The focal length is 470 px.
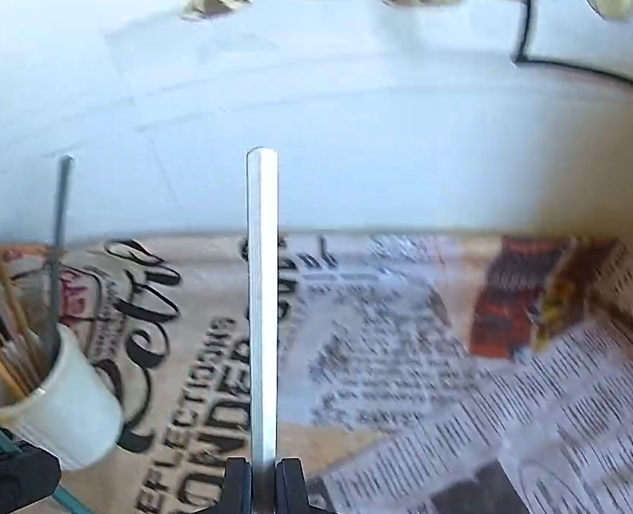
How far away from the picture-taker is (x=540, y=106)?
1.023 ft

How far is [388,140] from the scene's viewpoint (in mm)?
359

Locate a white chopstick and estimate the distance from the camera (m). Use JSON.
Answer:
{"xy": [261, 328], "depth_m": 0.121}

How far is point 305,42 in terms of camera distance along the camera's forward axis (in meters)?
0.32

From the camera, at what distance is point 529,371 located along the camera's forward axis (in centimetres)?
32.3

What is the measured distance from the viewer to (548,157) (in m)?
0.34

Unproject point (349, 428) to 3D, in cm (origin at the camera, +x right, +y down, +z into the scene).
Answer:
(2.5, 11.9, 31.2)

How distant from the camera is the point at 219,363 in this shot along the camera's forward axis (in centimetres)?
37.9

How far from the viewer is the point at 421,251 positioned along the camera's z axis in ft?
1.24

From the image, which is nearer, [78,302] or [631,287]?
[631,287]

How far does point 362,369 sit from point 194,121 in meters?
0.24

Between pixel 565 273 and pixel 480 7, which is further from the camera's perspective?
pixel 565 273

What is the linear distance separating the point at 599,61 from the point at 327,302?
309 millimetres

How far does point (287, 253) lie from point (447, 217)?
5.54 inches

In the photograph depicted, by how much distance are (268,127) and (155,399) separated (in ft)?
0.80

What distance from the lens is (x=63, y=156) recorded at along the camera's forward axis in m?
0.41

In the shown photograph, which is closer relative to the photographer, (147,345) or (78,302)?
(147,345)

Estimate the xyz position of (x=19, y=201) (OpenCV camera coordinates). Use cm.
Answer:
(-33.1, -7.9, 45.6)
